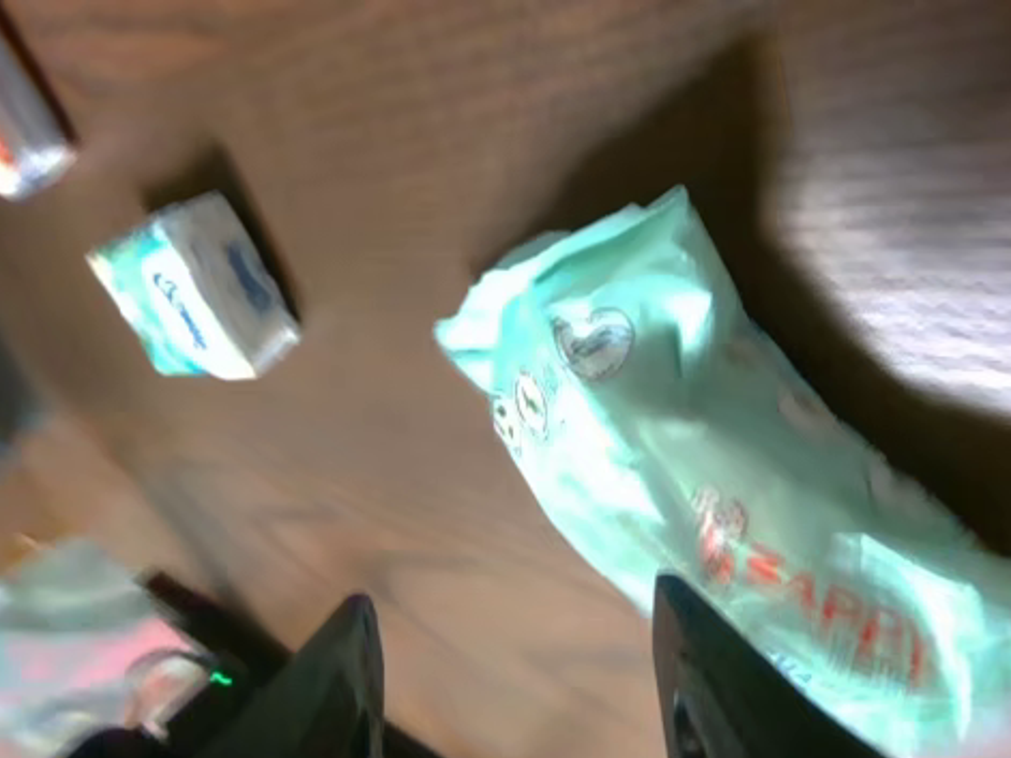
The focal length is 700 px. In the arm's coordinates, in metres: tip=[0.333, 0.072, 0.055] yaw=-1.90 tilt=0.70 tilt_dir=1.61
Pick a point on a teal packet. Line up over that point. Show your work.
Teal packet: pixel (700, 473)
Going straight down, the gripper lands at: (720, 384)
Offset right in the picture ≈ 0.011 m (measured parallel to the ground, though from here the point appears left of the landing spot)
Offset up in the picture ≈ 0.010 m (measured parallel to the ground, though from here the point appears below the landing spot)
Picture right, in the arm's axes = (cos(yaw), sin(yaw)) = (cos(-1.90), sin(-1.90)) = (-0.323, -0.946)
Picture up, in the arm's axes = (-sin(yaw), cos(yaw)) = (0.946, -0.323)
Move = offset right × picture right + offset up × picture up = 0.011 × (-0.323, -0.946) + 0.010 × (0.946, -0.323) = (0.006, -0.014) m
New position = tip + move = (0.333, 0.072) + (0.006, -0.014) = (0.339, 0.058) m
Distance to move = √(0.006² + (-0.014)²) = 0.015 m
Lined up before moving (within 0.02 m)? 0.015 < 0.02, so yes
